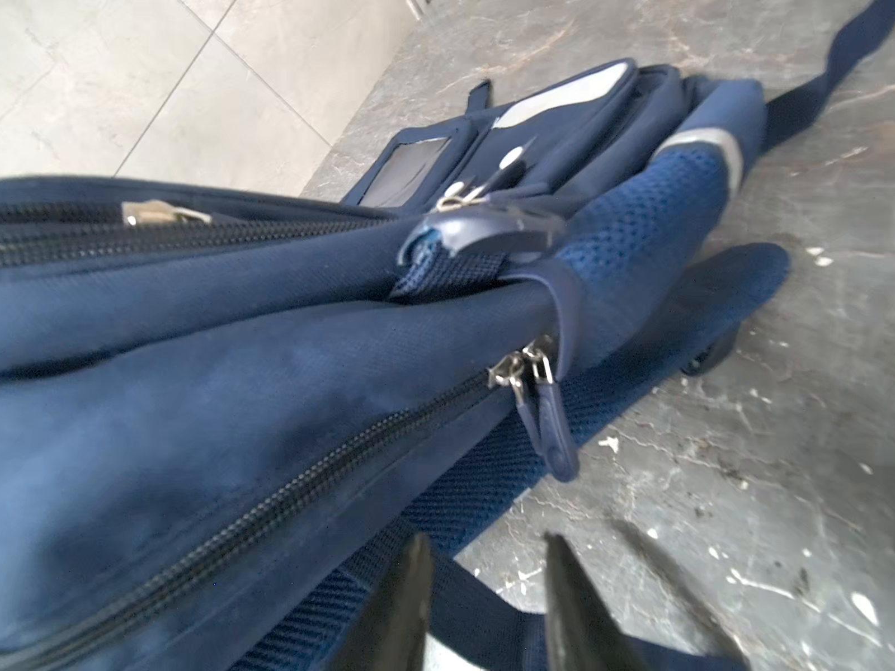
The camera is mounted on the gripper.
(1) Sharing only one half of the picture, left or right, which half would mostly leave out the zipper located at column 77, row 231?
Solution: right
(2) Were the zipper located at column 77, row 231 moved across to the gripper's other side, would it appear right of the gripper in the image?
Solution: yes
